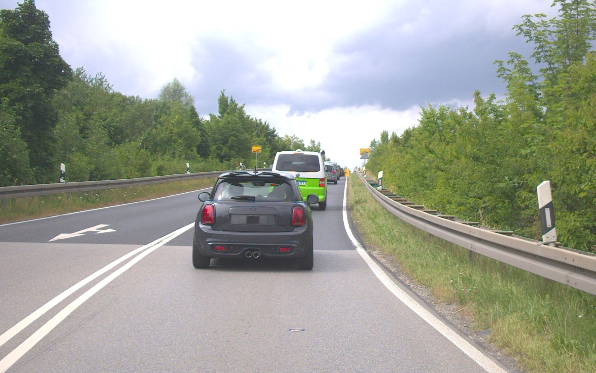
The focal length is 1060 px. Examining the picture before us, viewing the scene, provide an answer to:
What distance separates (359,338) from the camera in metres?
9.40

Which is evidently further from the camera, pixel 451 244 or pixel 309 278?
pixel 451 244

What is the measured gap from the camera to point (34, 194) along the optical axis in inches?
1097

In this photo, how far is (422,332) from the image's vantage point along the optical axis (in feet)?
31.7

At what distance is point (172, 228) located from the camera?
23.4 m

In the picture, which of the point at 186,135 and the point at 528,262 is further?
the point at 186,135

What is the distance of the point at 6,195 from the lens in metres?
25.8

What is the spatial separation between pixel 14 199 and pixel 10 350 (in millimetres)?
19148

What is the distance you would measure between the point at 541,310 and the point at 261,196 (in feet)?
18.9

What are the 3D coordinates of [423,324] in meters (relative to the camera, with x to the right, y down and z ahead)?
(1.24, 1.36, 10.30)

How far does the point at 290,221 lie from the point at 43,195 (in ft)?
52.7

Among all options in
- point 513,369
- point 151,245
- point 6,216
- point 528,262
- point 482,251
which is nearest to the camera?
point 513,369

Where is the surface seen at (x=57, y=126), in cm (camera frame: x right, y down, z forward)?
(-815, -191, 3635)

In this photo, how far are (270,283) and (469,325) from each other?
13.1ft

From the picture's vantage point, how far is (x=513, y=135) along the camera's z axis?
18.9 m

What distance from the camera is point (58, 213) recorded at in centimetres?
2794

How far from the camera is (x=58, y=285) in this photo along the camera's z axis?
1324 cm

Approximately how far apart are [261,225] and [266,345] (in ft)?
18.3

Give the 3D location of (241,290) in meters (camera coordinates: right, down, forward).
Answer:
(-0.66, 1.29, 12.81)

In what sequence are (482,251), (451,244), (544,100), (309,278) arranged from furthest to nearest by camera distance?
(544,100) > (451,244) > (309,278) > (482,251)

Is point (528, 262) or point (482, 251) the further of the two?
point (482, 251)

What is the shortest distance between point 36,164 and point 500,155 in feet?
64.2

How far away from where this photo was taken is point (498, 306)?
10535mm
